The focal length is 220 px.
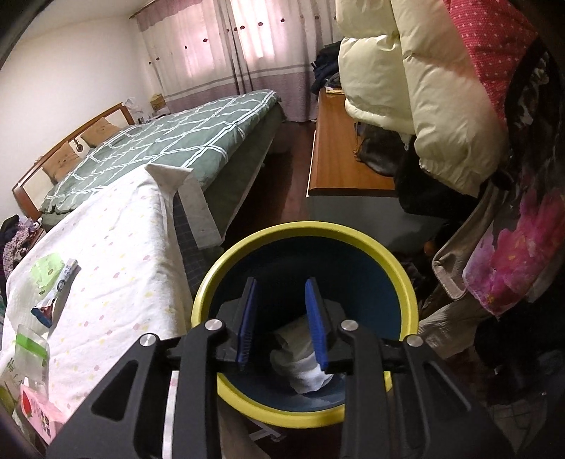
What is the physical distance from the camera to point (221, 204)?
96.0 cm

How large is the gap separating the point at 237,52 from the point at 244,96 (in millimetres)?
1096

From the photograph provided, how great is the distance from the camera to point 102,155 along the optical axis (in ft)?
5.059

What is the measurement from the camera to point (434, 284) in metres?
0.499

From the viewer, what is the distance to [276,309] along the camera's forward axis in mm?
337

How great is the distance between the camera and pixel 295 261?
0.297 m

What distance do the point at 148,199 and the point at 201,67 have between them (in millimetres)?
3050

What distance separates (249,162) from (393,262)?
1.171 meters

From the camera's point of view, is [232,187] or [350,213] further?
[232,187]

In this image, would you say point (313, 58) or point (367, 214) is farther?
point (313, 58)

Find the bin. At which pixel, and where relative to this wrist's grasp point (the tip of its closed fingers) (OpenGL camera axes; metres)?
(353,236), offset (0.087, 0.030, -0.122)

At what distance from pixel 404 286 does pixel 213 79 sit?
319.8 centimetres

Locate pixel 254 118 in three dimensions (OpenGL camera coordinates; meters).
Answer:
(-0.167, 0.719, -1.245)

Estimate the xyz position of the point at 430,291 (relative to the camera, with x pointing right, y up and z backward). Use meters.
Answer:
(0.441, -0.176, -0.505)

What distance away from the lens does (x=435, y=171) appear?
0.175 meters

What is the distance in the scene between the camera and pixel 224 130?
1031 mm

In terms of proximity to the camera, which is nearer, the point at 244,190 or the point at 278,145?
the point at 244,190

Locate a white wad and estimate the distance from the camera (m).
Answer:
(304, 367), 0.313 m

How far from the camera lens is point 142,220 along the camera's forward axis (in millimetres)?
269
